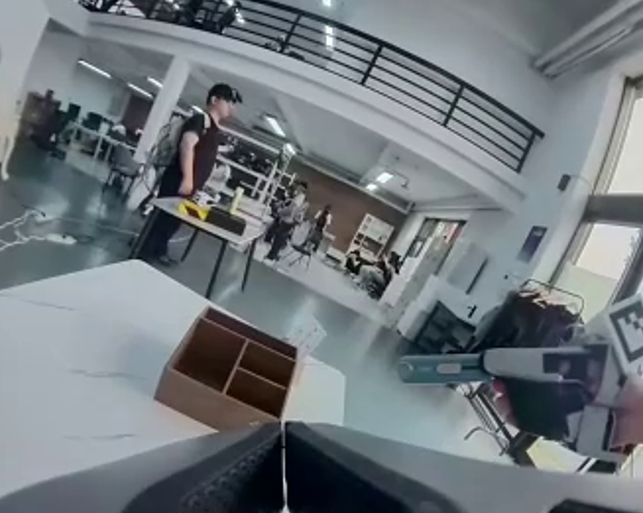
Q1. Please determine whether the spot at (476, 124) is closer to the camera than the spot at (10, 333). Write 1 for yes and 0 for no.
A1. 0

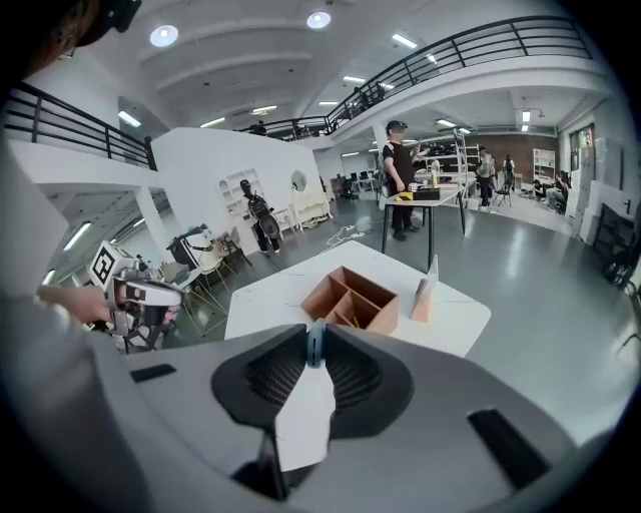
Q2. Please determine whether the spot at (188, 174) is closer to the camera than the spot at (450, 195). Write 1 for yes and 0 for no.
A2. 0

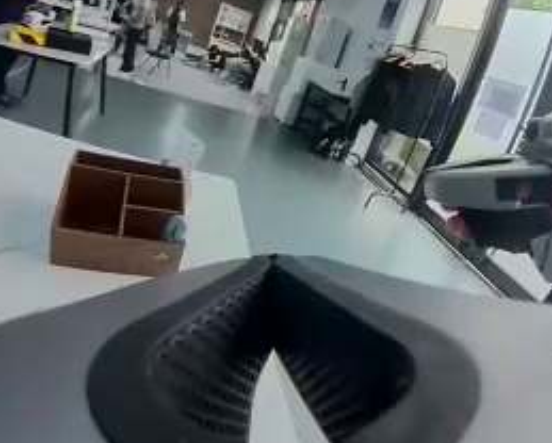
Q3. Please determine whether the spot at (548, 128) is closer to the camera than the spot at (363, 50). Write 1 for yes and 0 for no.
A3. 1

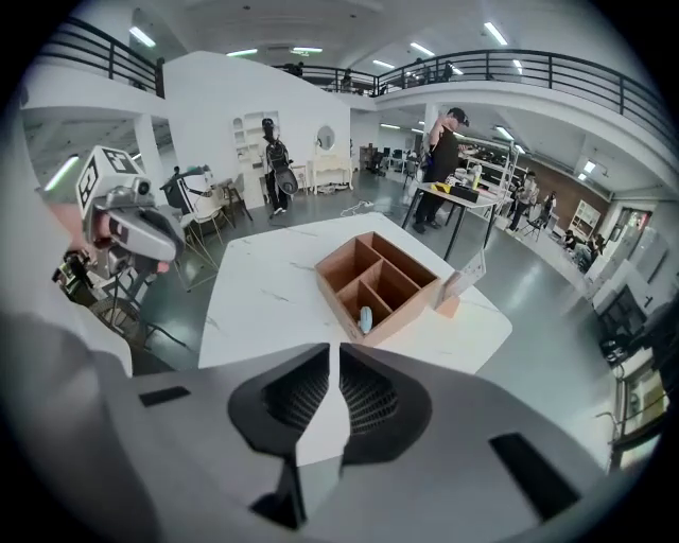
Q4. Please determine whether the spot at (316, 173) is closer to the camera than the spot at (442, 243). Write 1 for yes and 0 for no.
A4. 0

